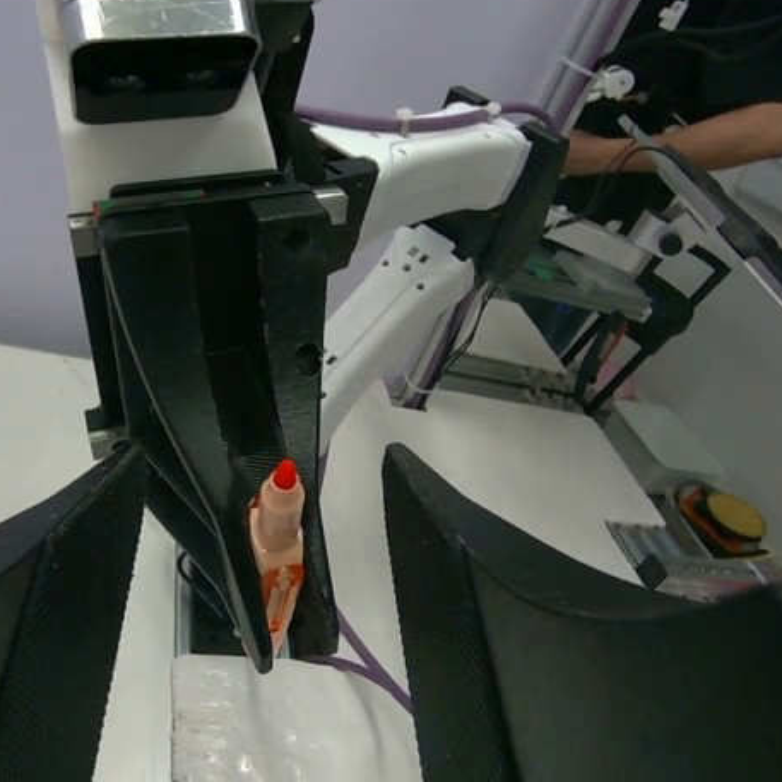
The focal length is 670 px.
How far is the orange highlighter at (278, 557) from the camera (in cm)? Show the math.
True span ≈ 1.2 cm
Opposite edges: (255, 557), (302, 557)
Span in the image = 302 − 255 = 47 px
Distance = focal length × true span / span in the image = 670 × 1.2 / 47 = 17.1 cm
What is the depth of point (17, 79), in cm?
60.3
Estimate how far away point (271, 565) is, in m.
0.17
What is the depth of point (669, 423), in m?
2.51
